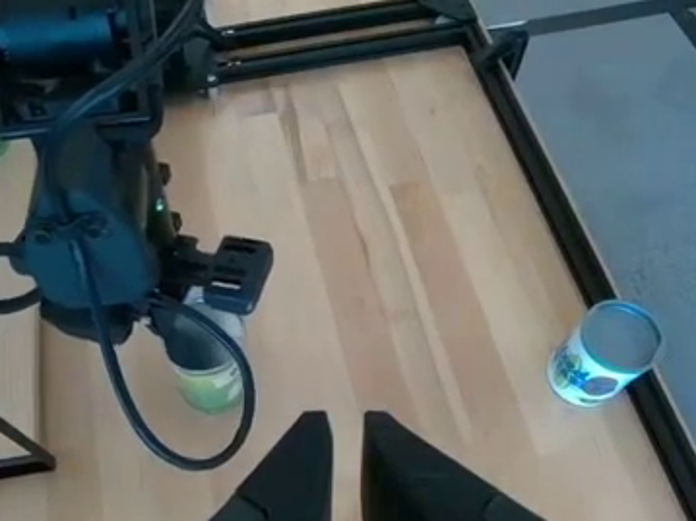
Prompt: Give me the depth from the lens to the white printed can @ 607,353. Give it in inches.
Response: 19.6 inches

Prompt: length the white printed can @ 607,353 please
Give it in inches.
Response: 4.0 inches

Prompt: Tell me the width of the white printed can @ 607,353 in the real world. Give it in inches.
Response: 2.2 inches

